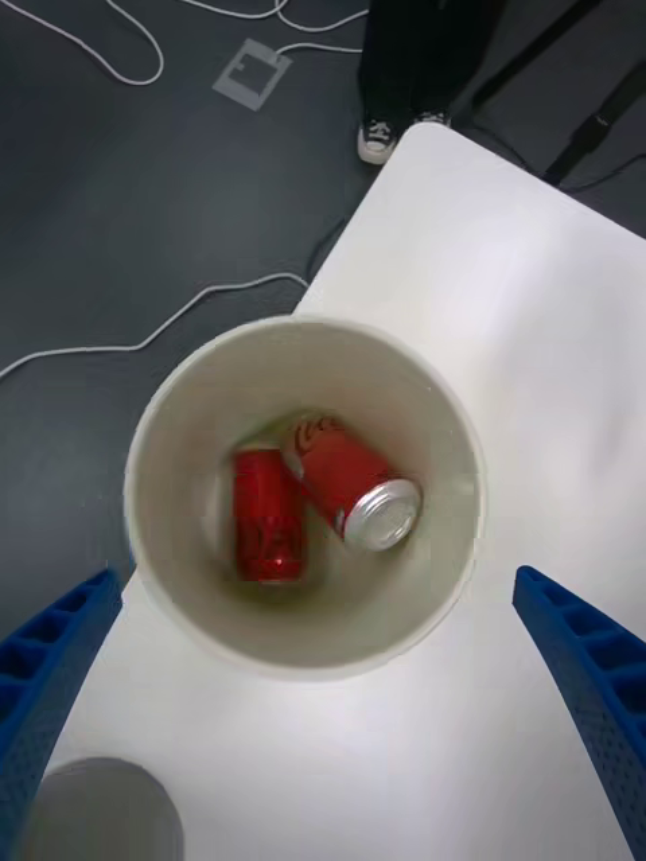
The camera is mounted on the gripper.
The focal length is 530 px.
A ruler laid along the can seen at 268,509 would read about 11.4 centimeters.
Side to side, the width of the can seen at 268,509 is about 5.7 centimeters.
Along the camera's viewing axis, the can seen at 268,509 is 43.9 centimeters out.
